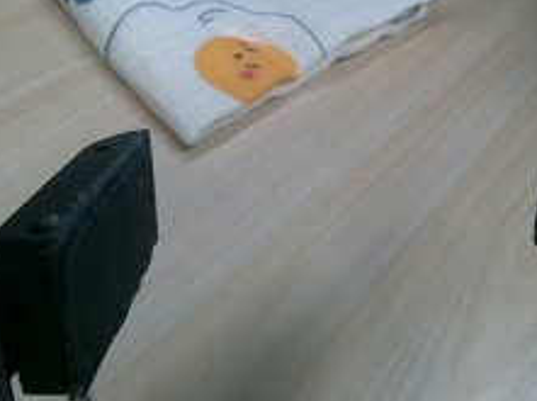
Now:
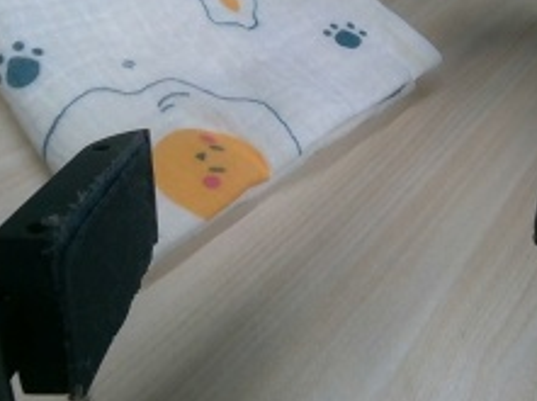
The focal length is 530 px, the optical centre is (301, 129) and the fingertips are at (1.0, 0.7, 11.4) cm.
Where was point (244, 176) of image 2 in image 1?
[275, 72]
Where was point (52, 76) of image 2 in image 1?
out of view
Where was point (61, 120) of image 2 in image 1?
[120, 25]
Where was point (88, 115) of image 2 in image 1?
[142, 22]
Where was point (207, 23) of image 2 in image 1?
out of view
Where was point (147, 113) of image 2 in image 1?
[190, 23]
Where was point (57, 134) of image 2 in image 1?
[117, 37]
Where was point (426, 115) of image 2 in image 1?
[440, 36]
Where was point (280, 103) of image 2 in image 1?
[305, 15]
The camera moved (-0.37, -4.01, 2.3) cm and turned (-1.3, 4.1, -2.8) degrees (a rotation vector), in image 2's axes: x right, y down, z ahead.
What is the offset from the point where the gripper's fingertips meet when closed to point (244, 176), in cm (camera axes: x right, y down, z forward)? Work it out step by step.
Same point in image 1: (275, 72)
Lens distortion: small
With the camera's turn undone = (275, 72) rotated by (1.3, -4.1, 2.8) degrees = (240, 57)
Shift in y = 57 - 176 = -119 px
Pixels from centre = 57 - 129 = -72 px
Depth = (focal length * move down - pixels from centre * move ahead) / shift = (530 * (-4.01) - (-72) * 2.3) / (-119) = (-2125.3 - (-165.6)) / (-119) = -1959.7 / (-119) = 16.5 cm
Right of the camera = (x - centre x) * depth / focal length = (244 - 301) * 16.5 / 530 = -1.8 cm
Down from the camera = (y - centre y) * depth / focal length = (176 - 129) * 16.5 / 530 = 1.5 cm
Offset = (right, down, depth) - fingertips = (-1.8, 1.5, 16.5) - (1.0, 0.7, 11.4) = (-2.8, 0.8, 5.1) cm
Would closing now pinch that exact spot? no
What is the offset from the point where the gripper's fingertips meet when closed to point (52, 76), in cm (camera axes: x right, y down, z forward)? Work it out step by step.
Same point in image 1: out of view, so can't triangulate
Depth ≈ 15.7 cm
Right of the camera = (x - centre x) * depth / focal length = (52 - 301) * 15.7 / 530 = -7.4 cm
Down from the camera = (y - centre y) * depth / focal length = (76 - 129) * 15.7 / 530 = -1.6 cm
Offset = (right, down, depth) - fingertips = (-7.4, -1.6, 15.7) - (1.0, 0.7, 11.4) = (-8.4, -2.3, 4.3) cm
Would closing now pinch that exact spot? no
